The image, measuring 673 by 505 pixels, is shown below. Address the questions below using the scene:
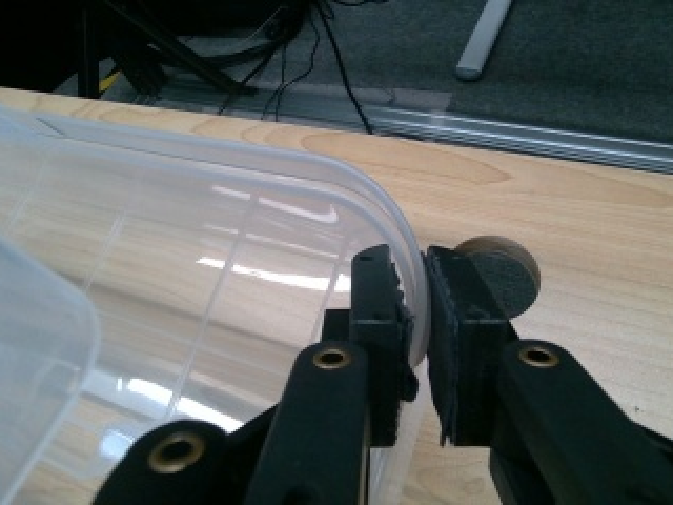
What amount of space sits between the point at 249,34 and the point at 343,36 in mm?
311

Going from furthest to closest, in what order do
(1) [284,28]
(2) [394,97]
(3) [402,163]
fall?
(1) [284,28]
(2) [394,97]
(3) [402,163]

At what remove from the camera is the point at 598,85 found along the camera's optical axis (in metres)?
1.139

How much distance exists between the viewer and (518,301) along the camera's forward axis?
0.223 metres

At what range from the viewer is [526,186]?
255mm

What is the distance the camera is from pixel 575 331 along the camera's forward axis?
208 millimetres

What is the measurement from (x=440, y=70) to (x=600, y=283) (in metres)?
1.218

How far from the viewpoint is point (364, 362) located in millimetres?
69

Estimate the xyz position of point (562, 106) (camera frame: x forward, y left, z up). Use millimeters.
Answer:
(1130, -581, 376)

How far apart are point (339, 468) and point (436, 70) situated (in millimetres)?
1394

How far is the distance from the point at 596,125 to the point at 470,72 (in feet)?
1.187

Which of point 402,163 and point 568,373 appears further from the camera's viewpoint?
point 402,163

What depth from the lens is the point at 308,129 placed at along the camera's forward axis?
0.319 metres

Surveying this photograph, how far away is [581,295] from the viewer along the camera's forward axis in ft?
0.707

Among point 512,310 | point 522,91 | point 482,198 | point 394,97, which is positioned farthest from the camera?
point 394,97

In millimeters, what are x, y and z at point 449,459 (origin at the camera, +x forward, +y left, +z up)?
(193, -49, -90)

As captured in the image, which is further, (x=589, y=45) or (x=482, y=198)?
(x=589, y=45)

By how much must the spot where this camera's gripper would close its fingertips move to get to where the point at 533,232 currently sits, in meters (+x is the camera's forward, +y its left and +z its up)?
(0.128, -0.089, 0.019)

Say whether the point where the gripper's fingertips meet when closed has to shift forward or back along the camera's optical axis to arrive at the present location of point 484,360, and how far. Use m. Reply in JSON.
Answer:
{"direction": "back", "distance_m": 0.036}

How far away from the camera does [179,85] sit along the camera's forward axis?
1.497 m

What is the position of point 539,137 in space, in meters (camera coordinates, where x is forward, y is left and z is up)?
(1.082, -0.497, 0.281)

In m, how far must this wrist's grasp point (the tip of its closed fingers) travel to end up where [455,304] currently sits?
0.031

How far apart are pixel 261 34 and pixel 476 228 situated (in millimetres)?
1463

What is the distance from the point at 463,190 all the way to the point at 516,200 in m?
0.030

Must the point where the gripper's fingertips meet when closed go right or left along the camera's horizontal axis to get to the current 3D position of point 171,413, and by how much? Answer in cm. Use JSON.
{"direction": "left", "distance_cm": 10.1}

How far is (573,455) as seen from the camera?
0.163 feet

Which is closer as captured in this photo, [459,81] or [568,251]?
[568,251]
